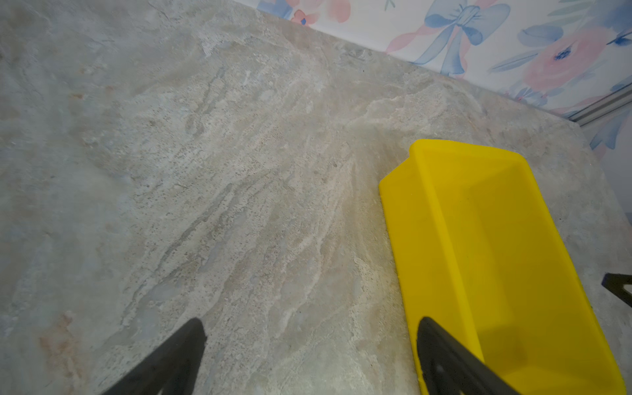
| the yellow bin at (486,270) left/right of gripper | Right |
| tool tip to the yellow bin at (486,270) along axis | 15.1 cm |
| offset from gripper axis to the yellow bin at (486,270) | Right: 22.5 cm; down: 11.2 cm |
